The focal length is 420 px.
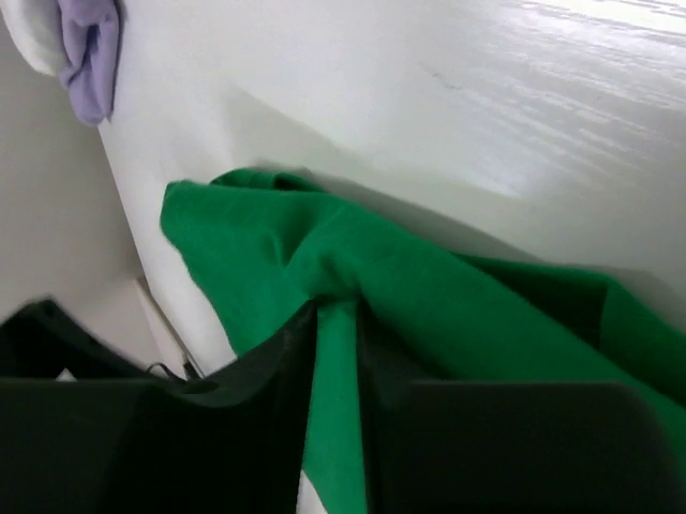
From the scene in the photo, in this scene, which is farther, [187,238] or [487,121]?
[187,238]

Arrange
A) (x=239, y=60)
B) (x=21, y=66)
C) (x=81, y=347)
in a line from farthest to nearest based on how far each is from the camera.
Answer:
(x=21, y=66) > (x=81, y=347) > (x=239, y=60)

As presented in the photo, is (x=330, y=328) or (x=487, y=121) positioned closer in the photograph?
(x=487, y=121)

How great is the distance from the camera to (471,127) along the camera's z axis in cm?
10.7

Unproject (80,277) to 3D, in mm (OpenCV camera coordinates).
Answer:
(-422, 37, 647)

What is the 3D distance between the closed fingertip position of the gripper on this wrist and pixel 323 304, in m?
0.006

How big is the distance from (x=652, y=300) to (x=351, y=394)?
4.15 inches

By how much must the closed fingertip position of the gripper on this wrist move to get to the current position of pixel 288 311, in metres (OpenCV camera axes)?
(-0.021, 0.005, 0.026)

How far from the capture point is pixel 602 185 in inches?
3.46

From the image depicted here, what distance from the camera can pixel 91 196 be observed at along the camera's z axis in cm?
58.8

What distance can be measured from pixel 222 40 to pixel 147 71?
12.5cm

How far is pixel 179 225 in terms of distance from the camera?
7.65 inches

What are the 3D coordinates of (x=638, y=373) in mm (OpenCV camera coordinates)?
(61, 25, 89)

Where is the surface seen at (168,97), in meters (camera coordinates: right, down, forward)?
(-0.118, -0.101, 0.269)

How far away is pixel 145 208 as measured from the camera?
0.455 meters

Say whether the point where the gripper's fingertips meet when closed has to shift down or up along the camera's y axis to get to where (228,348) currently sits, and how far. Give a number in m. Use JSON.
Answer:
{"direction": "down", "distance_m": 0.072}

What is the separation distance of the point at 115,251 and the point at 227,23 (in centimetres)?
58.8

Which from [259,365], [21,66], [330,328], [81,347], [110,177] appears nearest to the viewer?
[259,365]

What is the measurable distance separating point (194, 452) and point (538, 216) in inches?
3.57

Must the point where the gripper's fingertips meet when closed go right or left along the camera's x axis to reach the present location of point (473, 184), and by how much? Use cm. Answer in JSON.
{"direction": "right", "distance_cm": 3.8}

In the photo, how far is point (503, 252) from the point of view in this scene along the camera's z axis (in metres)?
0.114

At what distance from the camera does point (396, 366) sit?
88mm

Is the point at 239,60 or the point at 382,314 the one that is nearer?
the point at 382,314

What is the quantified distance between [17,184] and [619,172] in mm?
647

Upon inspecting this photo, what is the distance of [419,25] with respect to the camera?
0.107 m

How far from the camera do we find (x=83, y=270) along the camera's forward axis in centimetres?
64.3

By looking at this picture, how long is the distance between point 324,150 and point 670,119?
0.110 m
